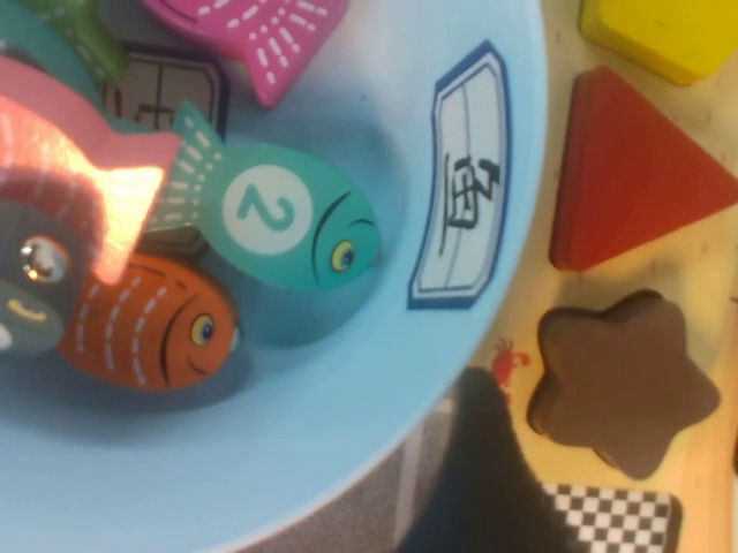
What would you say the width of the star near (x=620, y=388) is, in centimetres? 3.4 centimetres.
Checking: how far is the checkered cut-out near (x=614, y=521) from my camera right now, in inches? 5.5 inches.
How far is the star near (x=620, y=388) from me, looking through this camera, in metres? 0.129 metres.
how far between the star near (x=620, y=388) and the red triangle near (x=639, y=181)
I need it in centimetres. 3.8 centimetres.
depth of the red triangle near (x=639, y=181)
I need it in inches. 4.9 inches.
